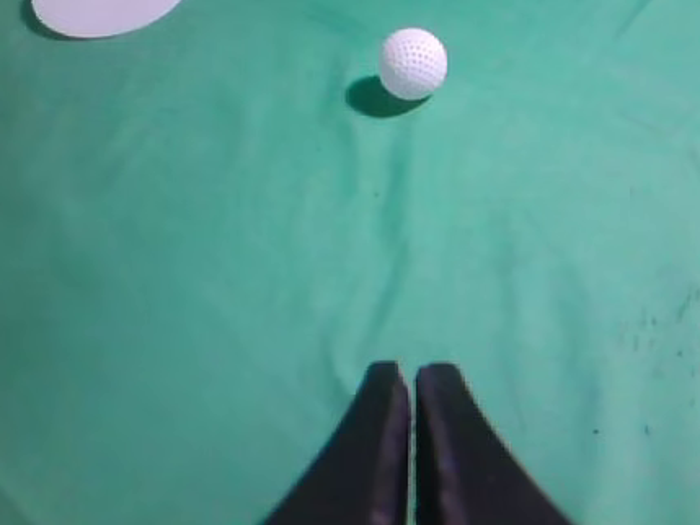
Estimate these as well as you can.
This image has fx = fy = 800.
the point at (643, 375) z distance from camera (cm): 32.5
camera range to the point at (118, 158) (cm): 49.0
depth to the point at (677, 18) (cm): 45.9
